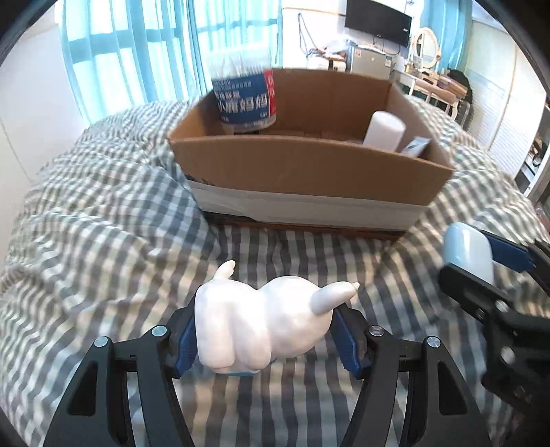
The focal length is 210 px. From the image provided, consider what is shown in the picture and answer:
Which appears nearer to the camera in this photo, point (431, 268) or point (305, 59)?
point (431, 268)

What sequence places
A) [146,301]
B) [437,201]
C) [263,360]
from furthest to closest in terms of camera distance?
[437,201] → [146,301] → [263,360]

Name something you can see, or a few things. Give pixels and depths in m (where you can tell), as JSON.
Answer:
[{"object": "checked bedding", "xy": [103, 241], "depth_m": 0.141}, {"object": "case", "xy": [469, 253]}]

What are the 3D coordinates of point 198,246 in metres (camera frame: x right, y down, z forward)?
(-0.063, 0.010, 0.186)

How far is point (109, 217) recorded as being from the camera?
18.0 centimetres

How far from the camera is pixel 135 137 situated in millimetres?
331

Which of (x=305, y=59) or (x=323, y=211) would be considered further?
(x=305, y=59)

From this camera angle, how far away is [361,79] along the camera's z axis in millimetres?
199

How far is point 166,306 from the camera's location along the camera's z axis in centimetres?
14.4

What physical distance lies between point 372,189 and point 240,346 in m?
0.130

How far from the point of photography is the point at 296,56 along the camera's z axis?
1510 mm

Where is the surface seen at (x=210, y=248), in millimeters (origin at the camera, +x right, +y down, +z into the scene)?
(-53, 12, 194)

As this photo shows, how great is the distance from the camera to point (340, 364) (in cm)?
13.6

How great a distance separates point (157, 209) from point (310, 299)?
0.565 ft

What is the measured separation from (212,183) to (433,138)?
7.73 inches

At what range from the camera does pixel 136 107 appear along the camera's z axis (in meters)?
0.428

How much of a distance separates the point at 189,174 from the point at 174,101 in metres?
0.468

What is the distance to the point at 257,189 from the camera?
0.489ft
